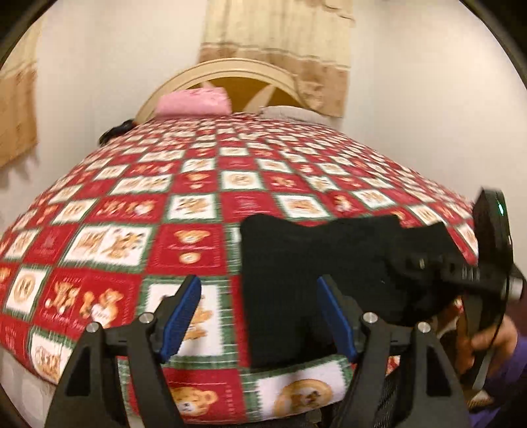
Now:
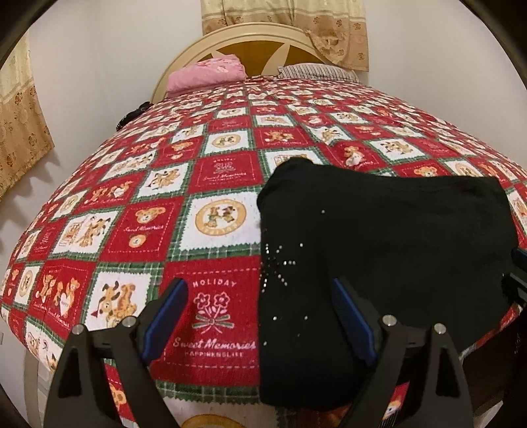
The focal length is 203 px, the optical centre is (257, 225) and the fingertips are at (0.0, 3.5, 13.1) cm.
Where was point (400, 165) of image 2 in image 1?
[377, 211]
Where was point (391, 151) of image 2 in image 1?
[369, 201]
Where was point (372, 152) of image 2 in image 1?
[356, 201]
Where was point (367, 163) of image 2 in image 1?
[354, 210]
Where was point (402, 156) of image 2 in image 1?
[378, 204]
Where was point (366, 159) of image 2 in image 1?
[352, 206]
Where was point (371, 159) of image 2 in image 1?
[356, 206]
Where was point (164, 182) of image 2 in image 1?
[196, 208]
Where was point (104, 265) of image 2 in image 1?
[155, 277]
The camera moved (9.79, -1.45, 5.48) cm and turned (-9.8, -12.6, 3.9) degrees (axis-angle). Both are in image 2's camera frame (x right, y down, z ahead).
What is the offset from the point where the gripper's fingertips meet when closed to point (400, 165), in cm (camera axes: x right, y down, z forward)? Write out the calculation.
In image 1: (377, 211)
Lens distortion: too large to triangulate
Estimated depth ≈ 20.9 cm
Right of the camera ≈ 18.6 cm
Down from the camera ≈ -7.8 cm
Offset = (right, down, depth) − fingertips = (18.6, -7.8, 20.9) − (0.0, 3.5, 13.1) = (18.6, -11.3, 7.8) cm
Would the fingertips close on that exact spot? no
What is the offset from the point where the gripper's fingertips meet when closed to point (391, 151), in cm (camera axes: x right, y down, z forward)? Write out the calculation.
In image 1: (369, 201)
Lens distortion: too large to triangulate
Estimated depth ≈ 23.8 cm
Right of the camera ≈ 19.7 cm
Down from the camera ≈ -10.9 cm
Offset = (right, down, depth) − fingertips = (19.7, -10.9, 23.8) − (0.0, 3.5, 13.1) = (19.7, -14.4, 10.7) cm
Would the fingertips close on that exact spot? no
